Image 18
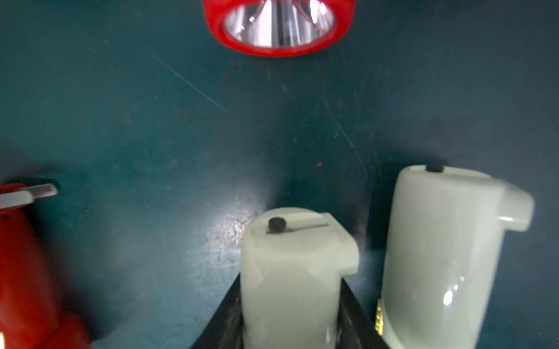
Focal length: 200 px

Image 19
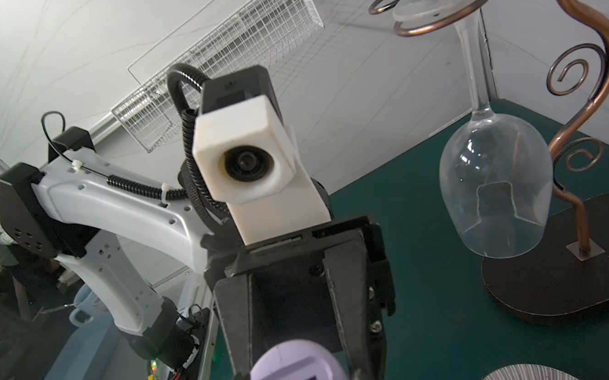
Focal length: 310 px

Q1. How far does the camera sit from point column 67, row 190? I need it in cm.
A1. 30.5

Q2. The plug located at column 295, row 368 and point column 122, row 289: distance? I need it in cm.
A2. 42.7

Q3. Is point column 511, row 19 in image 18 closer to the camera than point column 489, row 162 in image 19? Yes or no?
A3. yes

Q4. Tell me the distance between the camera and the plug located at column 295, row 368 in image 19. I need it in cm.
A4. 9.4

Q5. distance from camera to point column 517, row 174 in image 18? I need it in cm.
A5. 9.1

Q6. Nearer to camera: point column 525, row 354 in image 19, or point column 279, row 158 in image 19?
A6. point column 279, row 158 in image 19

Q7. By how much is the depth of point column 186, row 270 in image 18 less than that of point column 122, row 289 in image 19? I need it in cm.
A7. 30.3

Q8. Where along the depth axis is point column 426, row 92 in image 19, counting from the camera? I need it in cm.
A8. 70.5

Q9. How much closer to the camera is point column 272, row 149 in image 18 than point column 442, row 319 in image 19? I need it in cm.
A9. 30.0

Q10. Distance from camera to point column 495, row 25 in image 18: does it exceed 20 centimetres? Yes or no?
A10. no

